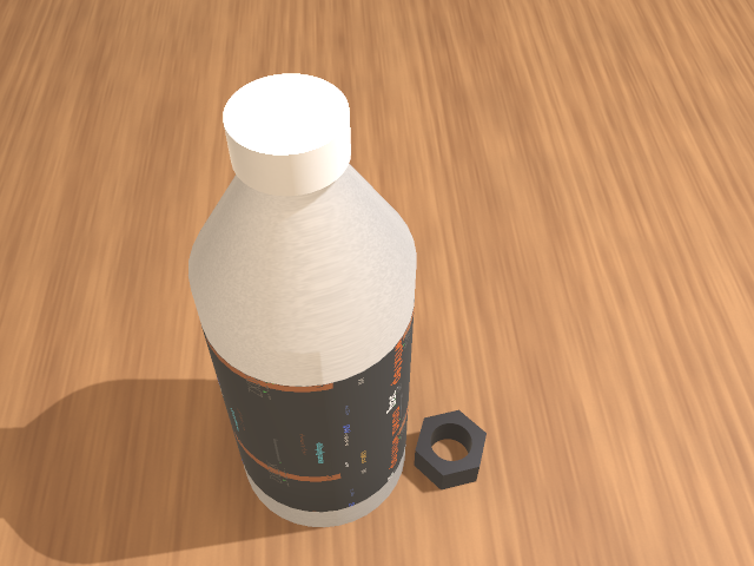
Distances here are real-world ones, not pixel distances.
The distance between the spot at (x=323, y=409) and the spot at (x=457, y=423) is 9.7cm.
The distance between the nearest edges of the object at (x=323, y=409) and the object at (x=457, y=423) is 0.4cm.
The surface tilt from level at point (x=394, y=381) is 90 degrees.
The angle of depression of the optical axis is 51 degrees.
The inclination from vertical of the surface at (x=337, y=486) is 0 degrees.
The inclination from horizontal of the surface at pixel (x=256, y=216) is 60 degrees.
